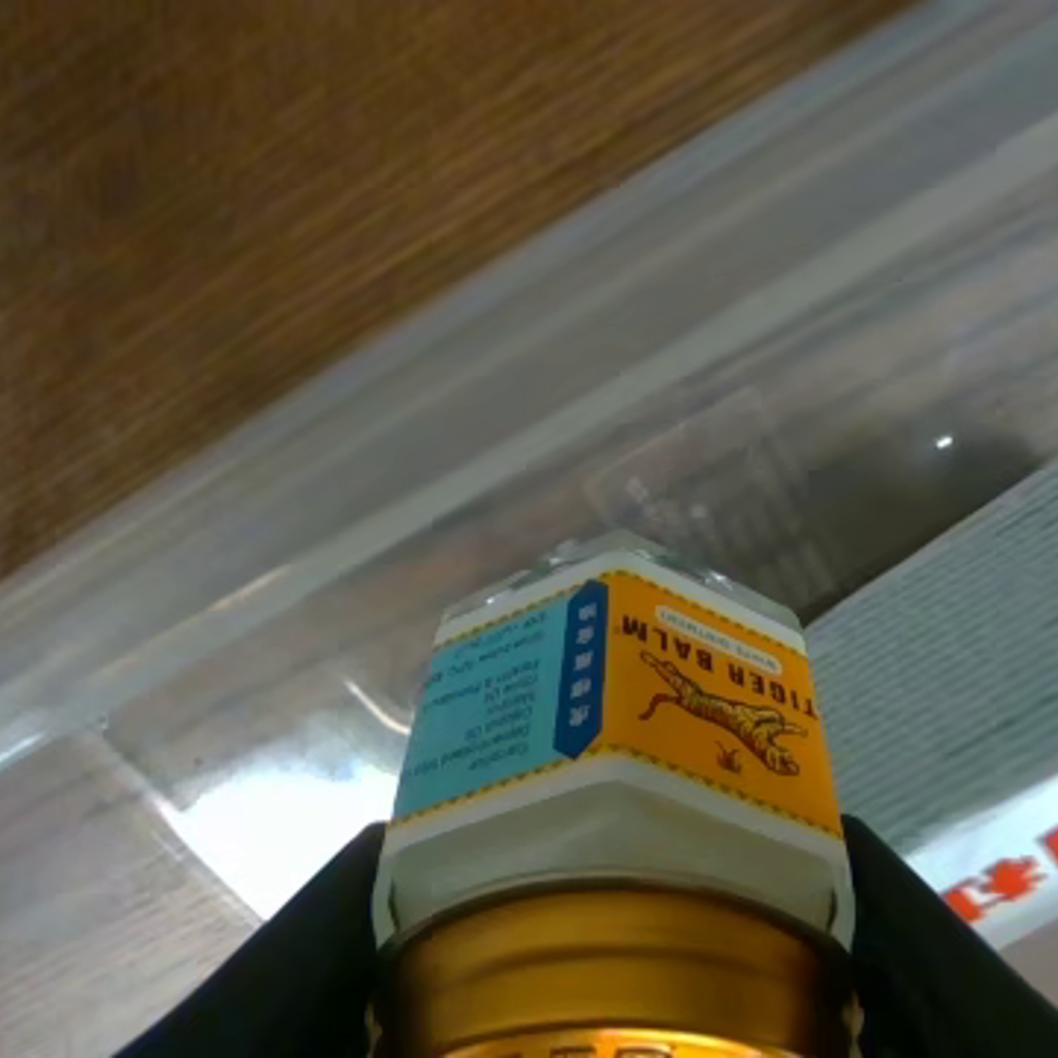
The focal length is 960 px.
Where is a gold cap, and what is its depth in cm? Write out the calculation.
Pixel: (592, 971)
Edges: (392, 969), (844, 969)
Apparent size = 844 - 392 = 452 px
Physical size ≈ 3.6 cm
Distance = focal length · physical size / apparent size = 960 · 3.6 / 452 = 7.6 cm
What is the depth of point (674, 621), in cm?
9.6
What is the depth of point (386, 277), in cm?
13.6
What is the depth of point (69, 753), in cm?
16.6
